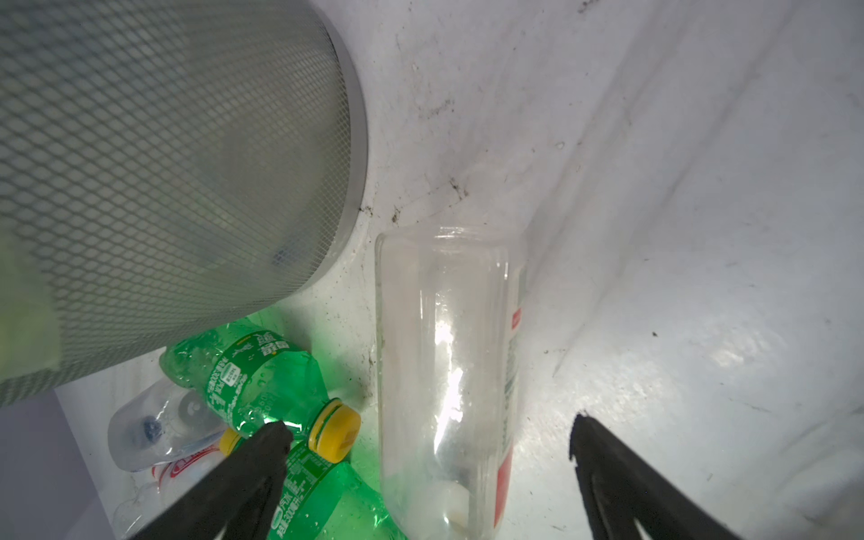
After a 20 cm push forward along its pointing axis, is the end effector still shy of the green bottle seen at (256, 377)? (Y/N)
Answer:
N
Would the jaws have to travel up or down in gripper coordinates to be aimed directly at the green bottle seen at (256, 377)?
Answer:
down
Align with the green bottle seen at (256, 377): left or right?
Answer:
left
